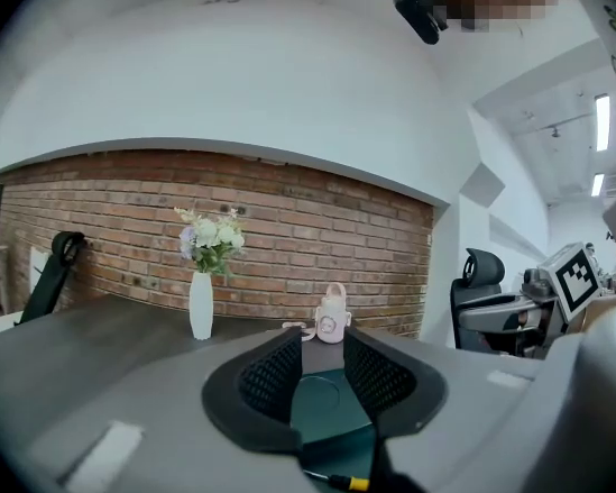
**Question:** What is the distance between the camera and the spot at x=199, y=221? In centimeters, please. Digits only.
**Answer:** 40.0

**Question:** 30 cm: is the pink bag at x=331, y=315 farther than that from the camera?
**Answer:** Yes

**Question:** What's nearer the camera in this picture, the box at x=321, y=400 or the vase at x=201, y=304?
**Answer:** box

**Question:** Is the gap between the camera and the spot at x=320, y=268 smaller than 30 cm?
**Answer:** No

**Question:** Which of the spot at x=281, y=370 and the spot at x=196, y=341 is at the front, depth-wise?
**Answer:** spot at x=281, y=370

